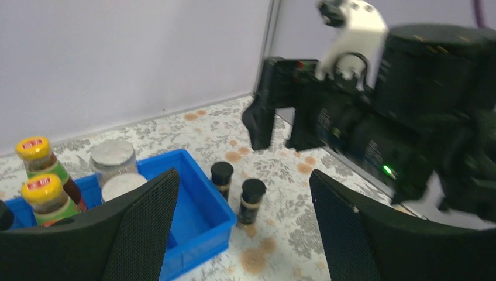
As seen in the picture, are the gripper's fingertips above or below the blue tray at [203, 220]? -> above
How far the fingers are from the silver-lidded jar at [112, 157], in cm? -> 28.3
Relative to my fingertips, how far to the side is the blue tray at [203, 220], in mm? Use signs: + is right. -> -84
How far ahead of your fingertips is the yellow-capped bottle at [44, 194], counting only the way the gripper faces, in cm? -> 4.1
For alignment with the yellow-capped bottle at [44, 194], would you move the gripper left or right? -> left
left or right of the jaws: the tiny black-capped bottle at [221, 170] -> left
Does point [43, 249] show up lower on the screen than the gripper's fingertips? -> yes
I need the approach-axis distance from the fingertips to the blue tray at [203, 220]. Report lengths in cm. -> 11.0
